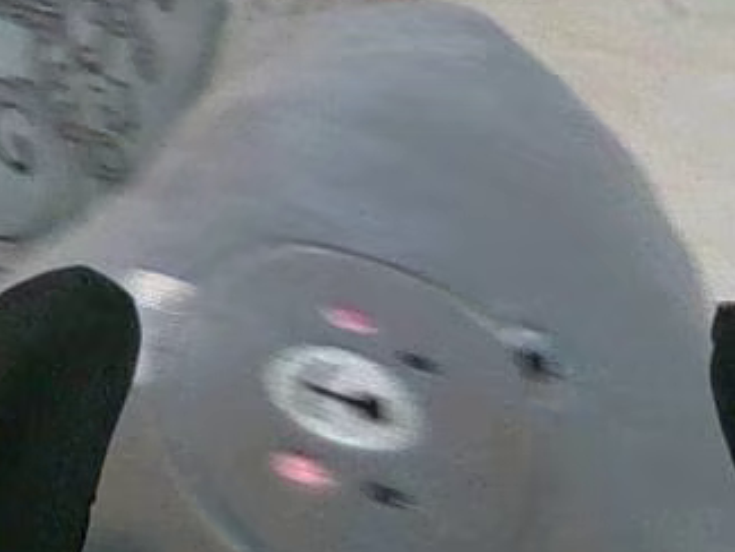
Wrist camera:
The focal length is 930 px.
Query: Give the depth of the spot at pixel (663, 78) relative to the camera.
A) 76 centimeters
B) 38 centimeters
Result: A) 76 centimeters
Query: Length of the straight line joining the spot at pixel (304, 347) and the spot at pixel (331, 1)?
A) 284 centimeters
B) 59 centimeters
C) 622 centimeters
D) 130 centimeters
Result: B) 59 centimeters
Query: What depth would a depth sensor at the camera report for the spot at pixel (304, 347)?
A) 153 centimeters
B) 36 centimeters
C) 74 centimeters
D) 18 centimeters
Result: D) 18 centimeters
